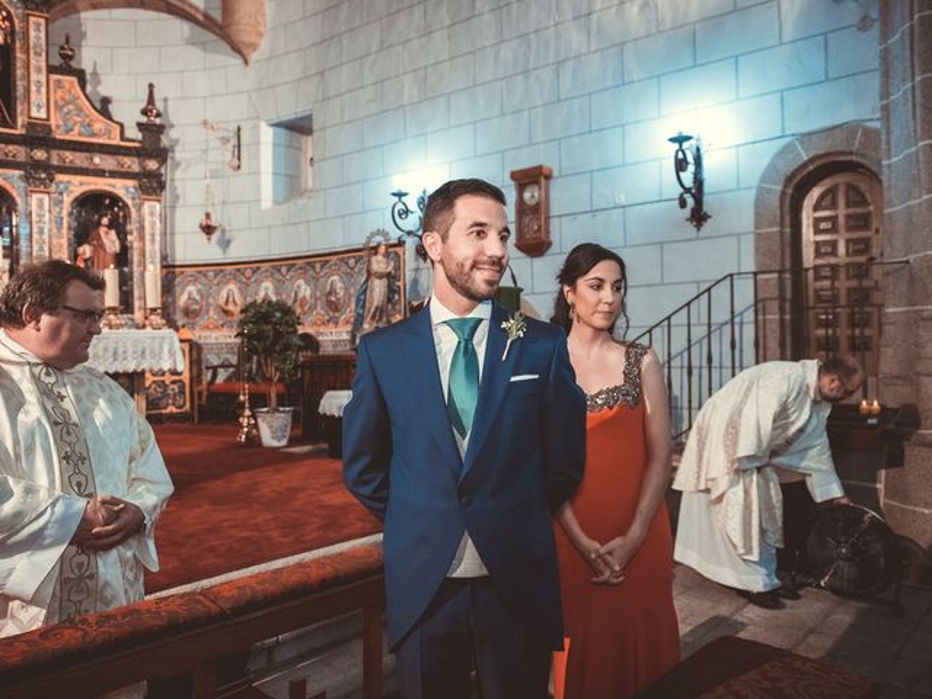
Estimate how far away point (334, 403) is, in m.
6.484
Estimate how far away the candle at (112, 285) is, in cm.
646.5
